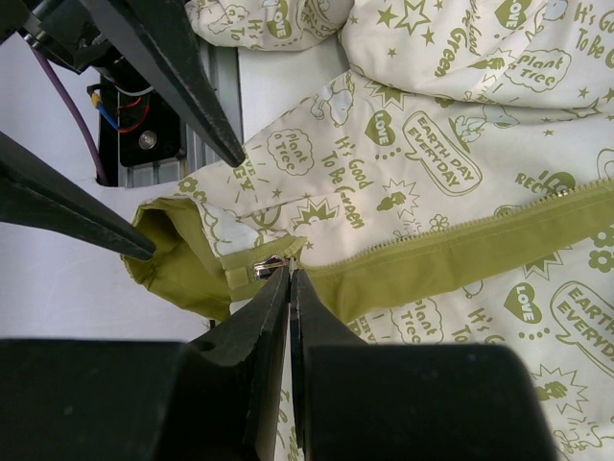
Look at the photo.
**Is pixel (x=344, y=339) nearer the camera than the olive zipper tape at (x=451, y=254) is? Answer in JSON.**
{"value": true}

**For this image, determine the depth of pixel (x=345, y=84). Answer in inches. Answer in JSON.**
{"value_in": 12.3}

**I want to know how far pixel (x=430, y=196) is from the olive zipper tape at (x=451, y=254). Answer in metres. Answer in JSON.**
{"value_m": 0.051}

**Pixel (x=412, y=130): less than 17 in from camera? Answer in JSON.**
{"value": true}

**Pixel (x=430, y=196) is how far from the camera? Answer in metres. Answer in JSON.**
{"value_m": 0.304}

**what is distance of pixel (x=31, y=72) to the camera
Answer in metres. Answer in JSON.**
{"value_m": 0.439}

